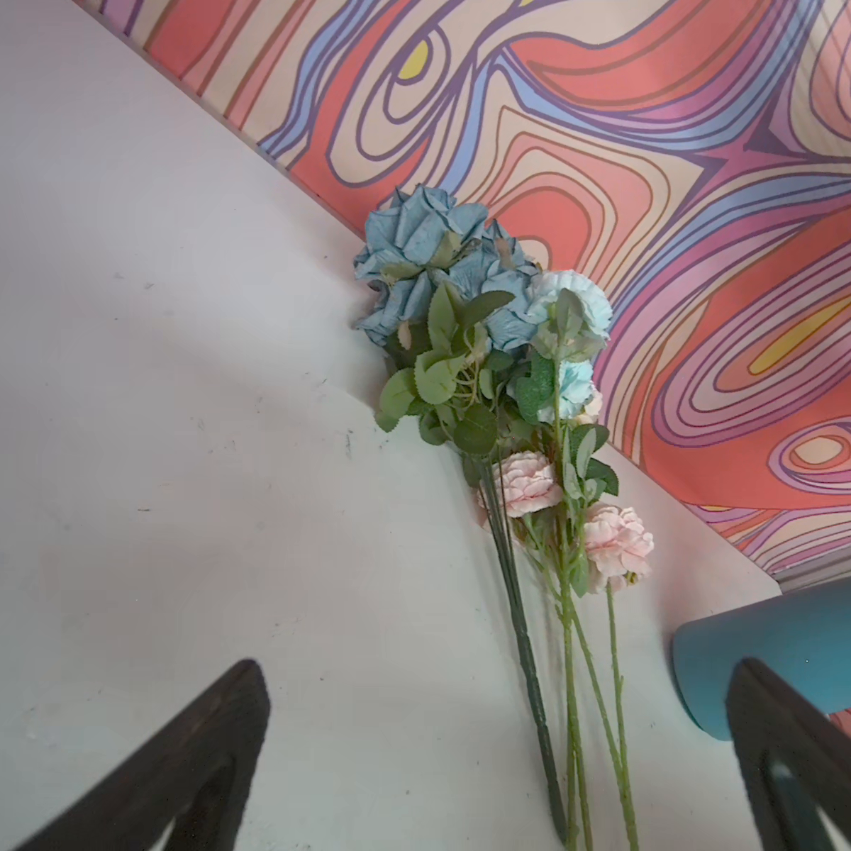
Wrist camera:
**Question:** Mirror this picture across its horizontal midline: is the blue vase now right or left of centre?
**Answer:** right

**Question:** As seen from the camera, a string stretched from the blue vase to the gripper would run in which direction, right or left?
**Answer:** left

